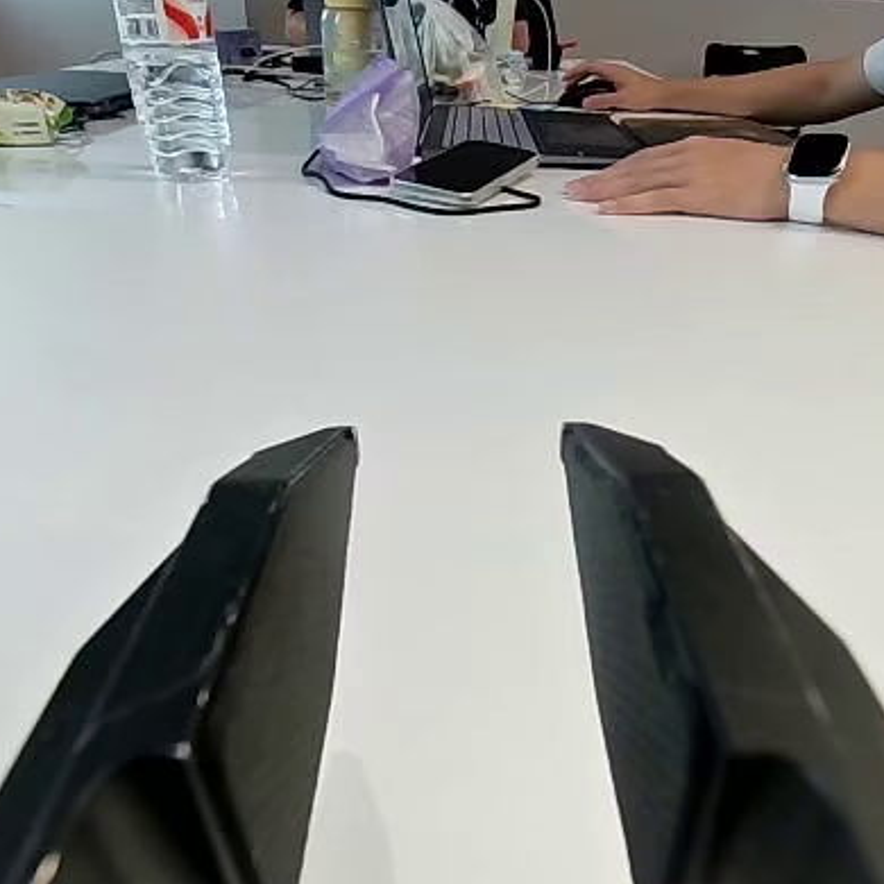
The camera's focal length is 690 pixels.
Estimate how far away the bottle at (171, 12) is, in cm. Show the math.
True span ≈ 6.7 cm
Endpoints: (119, 24), (208, 5)
Span in the image = √((208 - 119)² + (24 - 5)²) = 91 px
Depth = focal length × true span / span in the image = 690 × 6.7 / 91 = 50.8 cm
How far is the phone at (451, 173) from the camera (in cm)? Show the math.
True span ≈ 11.5 cm
Endpoints: (400, 173), (529, 173)
Span in the image = 529 - 400 = 129 px
Depth = focal length × true span / span in the image = 690 × 11.5 / 129 = 61.5 cm
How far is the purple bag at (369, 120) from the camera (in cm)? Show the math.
True span ≈ 9.4 cm
Endpoints: (369, 66), (369, 182)
Span in the image = 182 - 66 = 116 px
Depth = focal length × true span / span in the image = 690 × 9.4 / 116 = 55.9 cm
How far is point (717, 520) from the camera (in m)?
0.069
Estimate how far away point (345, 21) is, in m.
0.721
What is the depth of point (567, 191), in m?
0.617
